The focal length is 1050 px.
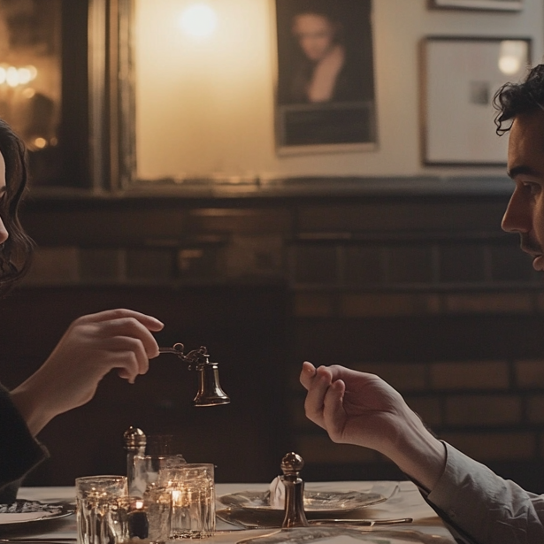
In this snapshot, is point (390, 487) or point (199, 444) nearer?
point (390, 487)

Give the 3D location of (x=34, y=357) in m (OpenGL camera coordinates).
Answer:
(-0.80, -0.29, -3.49)

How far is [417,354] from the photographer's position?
4021mm

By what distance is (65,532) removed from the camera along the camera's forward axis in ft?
5.17

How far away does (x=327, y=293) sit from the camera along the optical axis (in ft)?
13.2

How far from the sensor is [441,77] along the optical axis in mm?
4118

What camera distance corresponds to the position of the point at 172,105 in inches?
160

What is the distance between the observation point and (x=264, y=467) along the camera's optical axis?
354cm

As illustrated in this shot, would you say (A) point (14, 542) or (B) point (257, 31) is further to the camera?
(B) point (257, 31)

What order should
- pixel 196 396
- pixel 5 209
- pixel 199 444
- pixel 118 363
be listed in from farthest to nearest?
1. pixel 199 444
2. pixel 5 209
3. pixel 196 396
4. pixel 118 363

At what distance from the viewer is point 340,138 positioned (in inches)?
161

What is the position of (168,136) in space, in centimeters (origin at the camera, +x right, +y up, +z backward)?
(-40, 52, -404)

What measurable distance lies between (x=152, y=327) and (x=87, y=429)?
2.03m

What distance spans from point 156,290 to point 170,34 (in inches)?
42.6

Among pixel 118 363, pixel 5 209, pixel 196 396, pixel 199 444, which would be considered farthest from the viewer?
pixel 199 444

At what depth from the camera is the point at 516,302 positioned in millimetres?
4038

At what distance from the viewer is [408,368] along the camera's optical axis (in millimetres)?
4007

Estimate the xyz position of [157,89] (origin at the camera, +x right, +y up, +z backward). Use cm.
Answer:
(-44, 70, -406)

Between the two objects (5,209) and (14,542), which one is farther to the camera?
(5,209)

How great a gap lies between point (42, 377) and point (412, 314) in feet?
9.24

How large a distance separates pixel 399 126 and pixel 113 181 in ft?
3.69

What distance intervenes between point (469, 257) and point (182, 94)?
1268 millimetres

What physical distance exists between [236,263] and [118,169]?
22.9 inches
